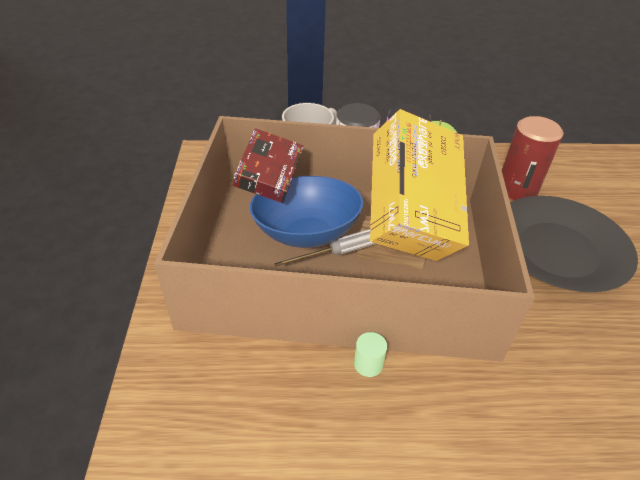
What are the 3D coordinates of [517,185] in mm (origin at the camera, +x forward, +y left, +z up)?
(800, -308, 85)

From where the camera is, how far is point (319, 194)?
72.3 cm

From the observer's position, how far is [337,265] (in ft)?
2.330

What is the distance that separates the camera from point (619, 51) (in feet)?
10.157

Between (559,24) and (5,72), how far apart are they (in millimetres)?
3343

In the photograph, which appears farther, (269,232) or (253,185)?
(253,185)

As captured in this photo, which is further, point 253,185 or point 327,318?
point 253,185

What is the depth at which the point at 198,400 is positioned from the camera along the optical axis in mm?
565

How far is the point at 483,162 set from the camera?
75.4cm

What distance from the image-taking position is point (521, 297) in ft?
1.731

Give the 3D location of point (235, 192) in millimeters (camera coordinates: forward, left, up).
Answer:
(816, 135, 76)

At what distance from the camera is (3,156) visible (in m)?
2.178

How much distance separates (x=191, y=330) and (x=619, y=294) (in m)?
0.566

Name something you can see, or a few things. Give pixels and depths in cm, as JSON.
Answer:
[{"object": "plate", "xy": [573, 244], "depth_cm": 75.2}, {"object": "screwdriver", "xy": [340, 246], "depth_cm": 65.7}]

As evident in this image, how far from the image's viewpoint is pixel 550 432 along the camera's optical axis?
1.805 ft

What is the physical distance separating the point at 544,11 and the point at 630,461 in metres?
3.700

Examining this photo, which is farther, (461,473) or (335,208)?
(335,208)

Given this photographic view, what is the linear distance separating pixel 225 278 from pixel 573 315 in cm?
44.8
